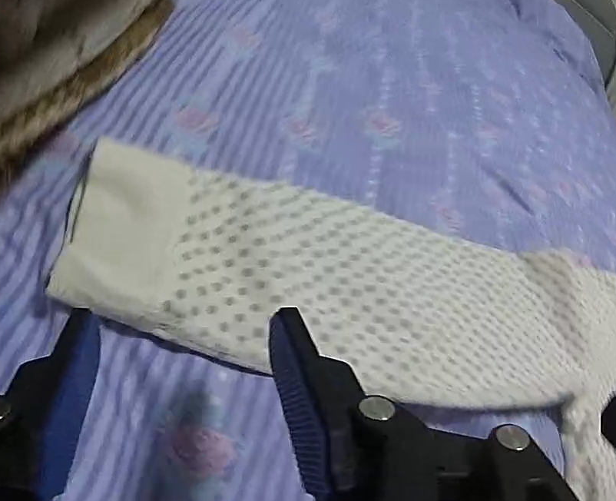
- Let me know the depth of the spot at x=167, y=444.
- Roughly 124 mm from the viewpoint.
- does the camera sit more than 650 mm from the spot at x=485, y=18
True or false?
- True.
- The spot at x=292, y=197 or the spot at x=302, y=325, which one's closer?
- The spot at x=302, y=325, it seems.
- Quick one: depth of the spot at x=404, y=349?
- That's 180 mm.
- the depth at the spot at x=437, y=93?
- I'd estimate 372 mm.
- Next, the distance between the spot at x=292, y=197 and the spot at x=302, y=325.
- Around 92 mm, point to point.
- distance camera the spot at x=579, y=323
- Roughly 242 mm.
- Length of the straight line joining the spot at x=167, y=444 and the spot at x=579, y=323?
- Approximately 233 mm.
